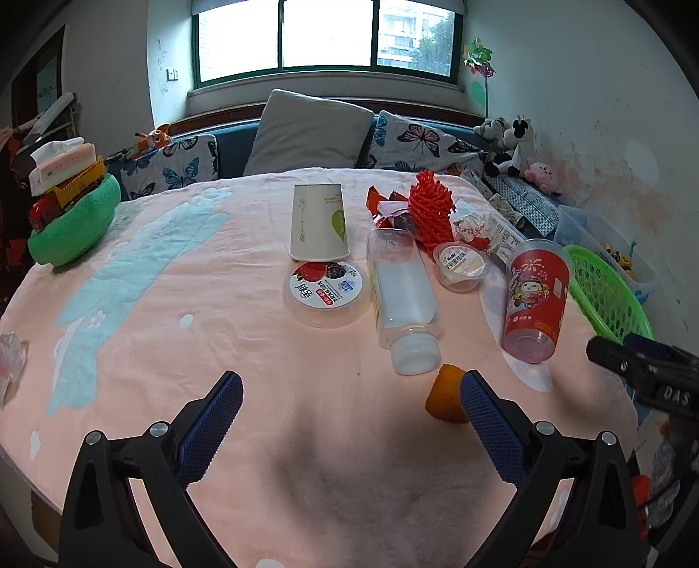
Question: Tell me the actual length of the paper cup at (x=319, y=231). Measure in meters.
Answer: 0.08 meters

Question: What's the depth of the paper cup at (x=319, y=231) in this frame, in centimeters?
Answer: 28 centimeters

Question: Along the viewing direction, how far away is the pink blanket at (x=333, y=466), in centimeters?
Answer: 16 centimeters

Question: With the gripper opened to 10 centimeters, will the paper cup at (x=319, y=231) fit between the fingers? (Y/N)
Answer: Y

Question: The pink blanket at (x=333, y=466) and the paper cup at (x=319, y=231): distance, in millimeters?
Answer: 223 millimeters

